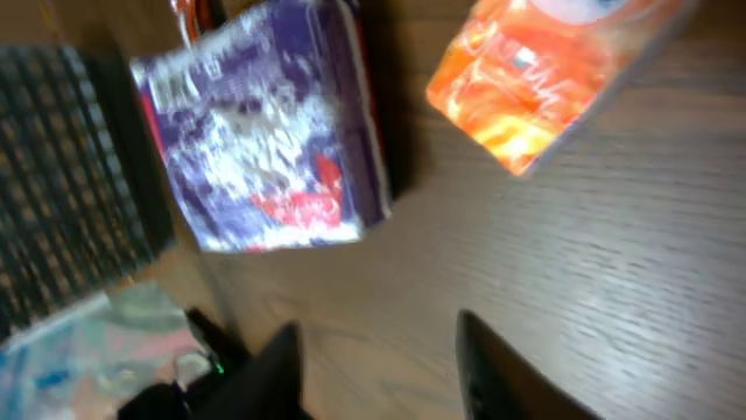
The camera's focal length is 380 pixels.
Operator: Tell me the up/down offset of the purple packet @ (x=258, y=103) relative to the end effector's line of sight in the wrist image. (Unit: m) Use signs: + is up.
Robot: 0.043
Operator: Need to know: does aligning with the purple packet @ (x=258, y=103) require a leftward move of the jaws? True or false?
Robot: true
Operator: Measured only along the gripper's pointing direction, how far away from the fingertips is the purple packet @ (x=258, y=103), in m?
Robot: 0.107
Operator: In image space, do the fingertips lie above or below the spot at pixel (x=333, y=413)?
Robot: above
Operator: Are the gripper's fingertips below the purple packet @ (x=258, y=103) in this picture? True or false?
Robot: true
